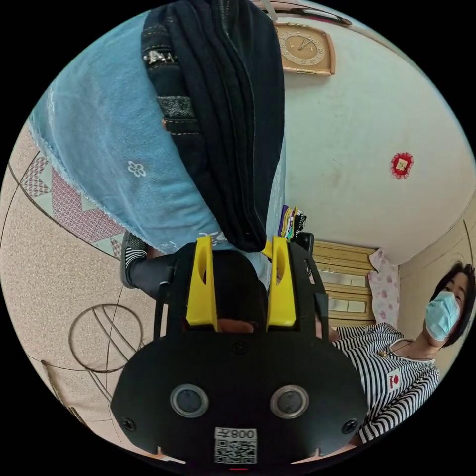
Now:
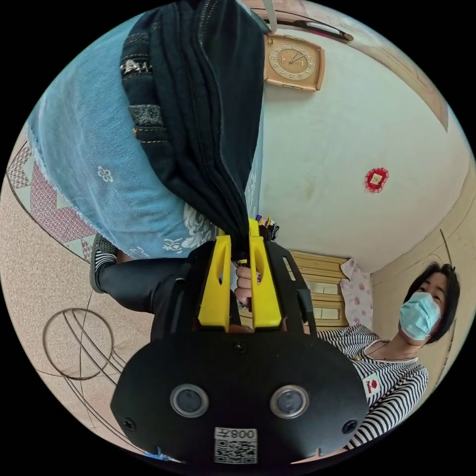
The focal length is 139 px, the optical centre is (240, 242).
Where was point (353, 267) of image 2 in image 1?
[381, 258]
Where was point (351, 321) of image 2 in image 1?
[377, 315]
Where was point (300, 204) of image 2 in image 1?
[327, 191]
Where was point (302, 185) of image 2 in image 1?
[327, 172]
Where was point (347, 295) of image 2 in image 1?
[375, 288]
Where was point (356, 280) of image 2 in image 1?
[384, 272]
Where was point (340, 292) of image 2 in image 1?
[368, 285]
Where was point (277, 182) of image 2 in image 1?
[301, 170]
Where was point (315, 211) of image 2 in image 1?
[342, 199]
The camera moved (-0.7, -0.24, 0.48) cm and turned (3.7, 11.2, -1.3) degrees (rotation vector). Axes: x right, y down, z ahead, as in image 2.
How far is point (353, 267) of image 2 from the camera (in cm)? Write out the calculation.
Match in image 1: (381, 258)
Lens distortion: too large to triangulate
Depth by eye ≈ 230.3 cm
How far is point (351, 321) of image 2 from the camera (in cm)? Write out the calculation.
Match in image 1: (377, 315)
Lens distortion: too large to triangulate
Depth by eye ≈ 191.1 cm
